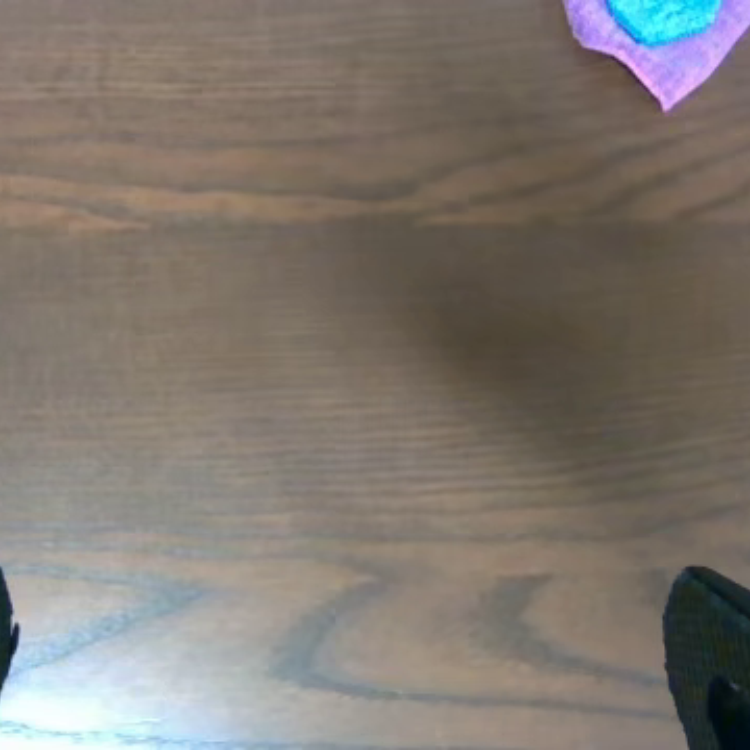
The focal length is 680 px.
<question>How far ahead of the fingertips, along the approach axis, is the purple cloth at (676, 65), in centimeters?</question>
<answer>35.0 cm</answer>
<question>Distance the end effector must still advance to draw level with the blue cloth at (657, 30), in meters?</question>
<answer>0.358 m</answer>
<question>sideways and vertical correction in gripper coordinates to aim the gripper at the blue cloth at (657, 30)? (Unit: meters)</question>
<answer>right: 0.185 m, up: 0.090 m</answer>
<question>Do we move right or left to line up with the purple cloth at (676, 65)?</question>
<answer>right</answer>
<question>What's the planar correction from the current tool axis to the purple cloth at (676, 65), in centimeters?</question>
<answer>right: 19.5 cm, up: 7.1 cm</answer>
